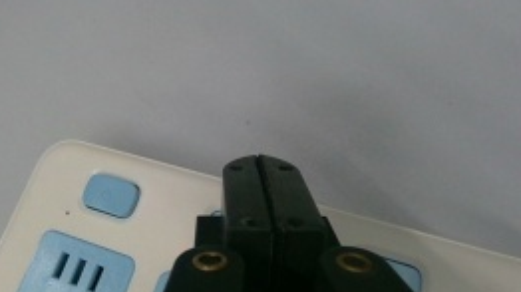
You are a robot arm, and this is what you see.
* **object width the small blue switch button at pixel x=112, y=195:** 12 millimeters
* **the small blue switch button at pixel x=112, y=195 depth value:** 138 millimeters
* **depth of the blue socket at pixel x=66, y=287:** 130 millimeters
